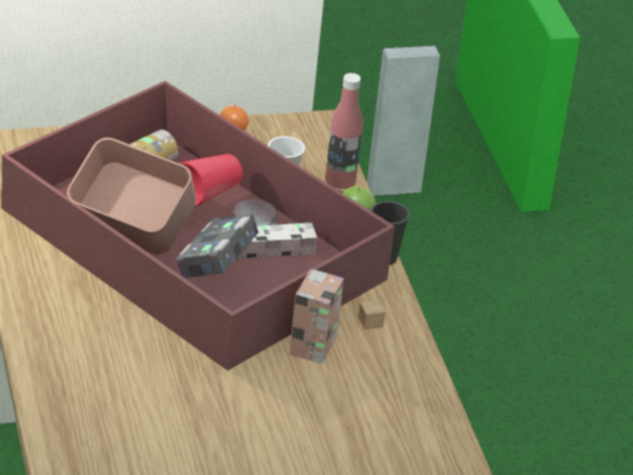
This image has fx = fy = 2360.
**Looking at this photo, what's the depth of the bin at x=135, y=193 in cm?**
approx. 424 cm

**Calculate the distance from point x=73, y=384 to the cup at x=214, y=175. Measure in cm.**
approx. 53 cm

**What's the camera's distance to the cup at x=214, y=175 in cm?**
approx. 426 cm

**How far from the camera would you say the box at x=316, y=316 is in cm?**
approx. 398 cm

